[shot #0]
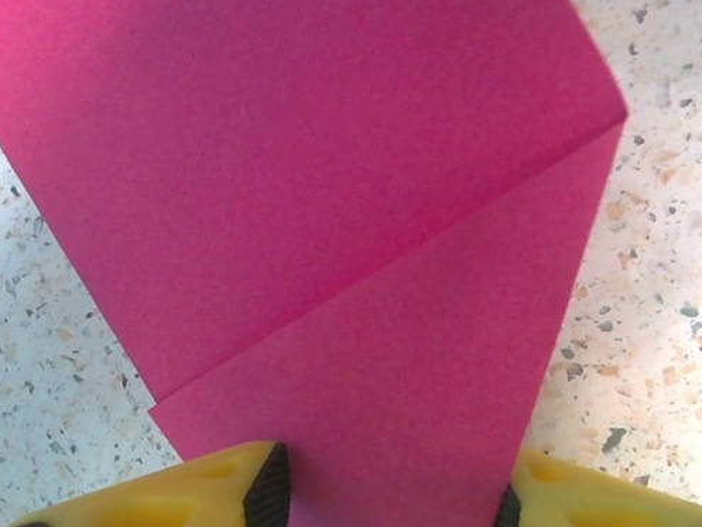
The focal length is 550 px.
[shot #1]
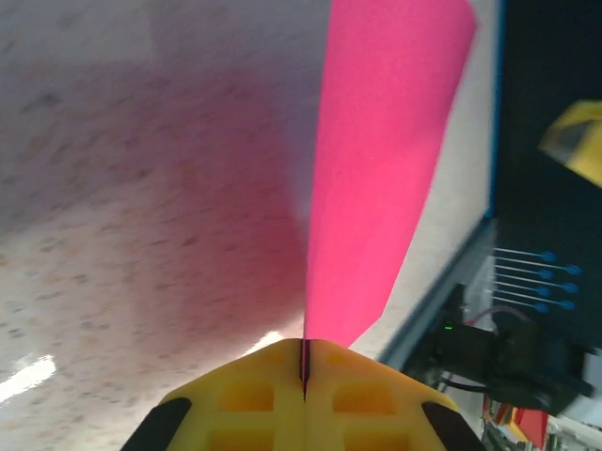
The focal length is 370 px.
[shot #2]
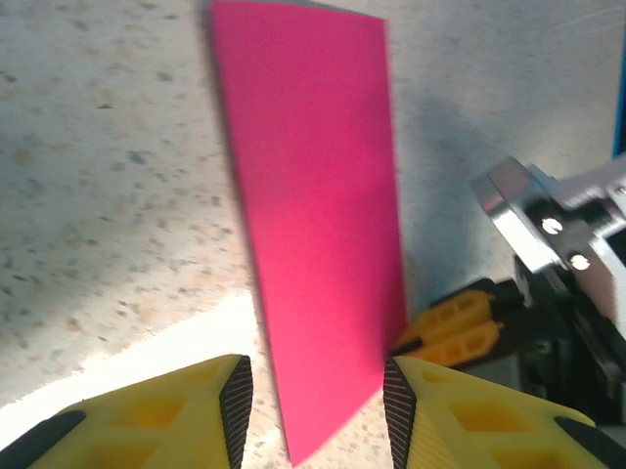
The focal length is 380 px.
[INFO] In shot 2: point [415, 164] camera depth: 20.7 centimeters.
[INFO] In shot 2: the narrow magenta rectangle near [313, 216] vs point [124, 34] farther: The narrow magenta rectangle near [313, 216].
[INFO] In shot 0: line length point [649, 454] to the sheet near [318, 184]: 7.8 centimeters.
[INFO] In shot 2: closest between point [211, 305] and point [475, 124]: Point [211, 305].
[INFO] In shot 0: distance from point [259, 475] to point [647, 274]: 7.5 centimeters.
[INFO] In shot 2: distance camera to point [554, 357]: 16.3 centimeters.
